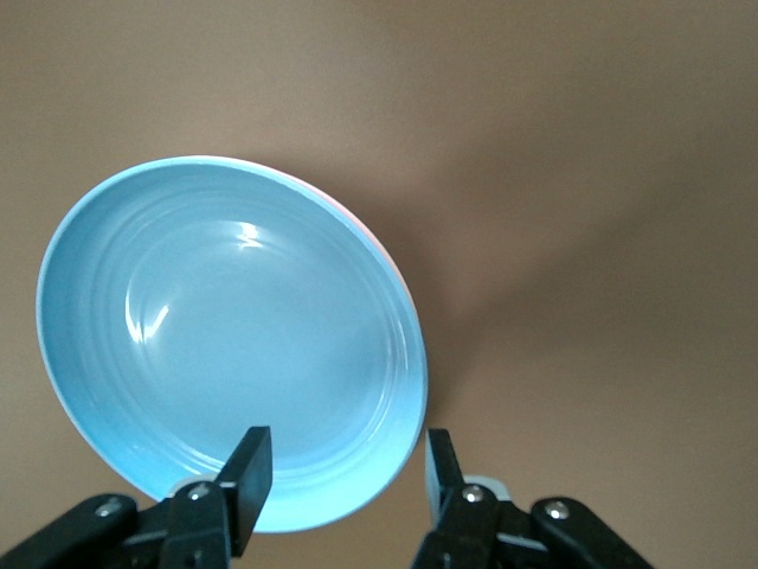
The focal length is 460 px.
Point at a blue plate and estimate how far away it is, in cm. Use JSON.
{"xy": [217, 301], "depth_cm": 24.9}
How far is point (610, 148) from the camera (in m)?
0.215
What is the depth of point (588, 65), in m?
0.207
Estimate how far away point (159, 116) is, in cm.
23.4
